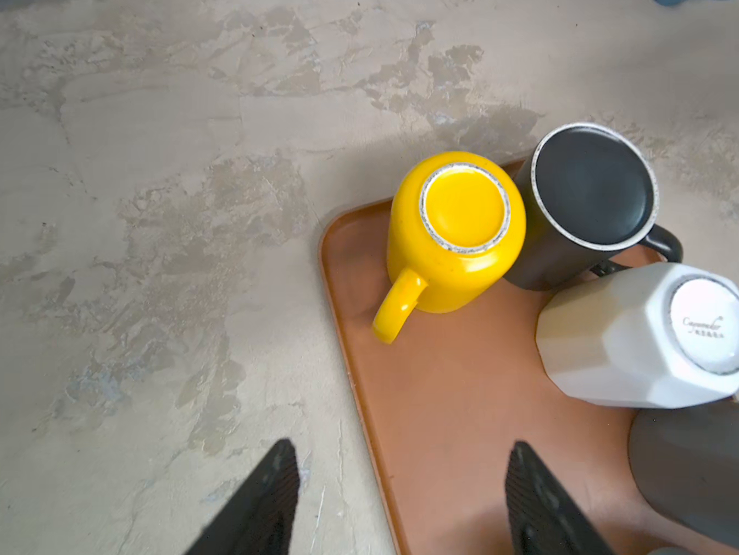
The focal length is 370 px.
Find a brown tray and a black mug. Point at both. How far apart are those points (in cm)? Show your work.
Brown tray: at (446, 418), depth: about 26.7 cm
Black mug: at (592, 201), depth: about 21.9 cm
Offset in the image plane: about 16.2 cm
Depth offset = 26.7 - 21.9 = 4.8 cm
Total distance = sqrt(offset in the image plane^2 + depth offset^2) = sqrt(16.2^2 + 4.8^2) = 16.9 cm
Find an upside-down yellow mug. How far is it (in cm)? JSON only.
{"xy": [455, 231], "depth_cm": 20.3}
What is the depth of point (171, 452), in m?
0.249
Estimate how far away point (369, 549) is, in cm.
24.3
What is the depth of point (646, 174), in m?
0.226
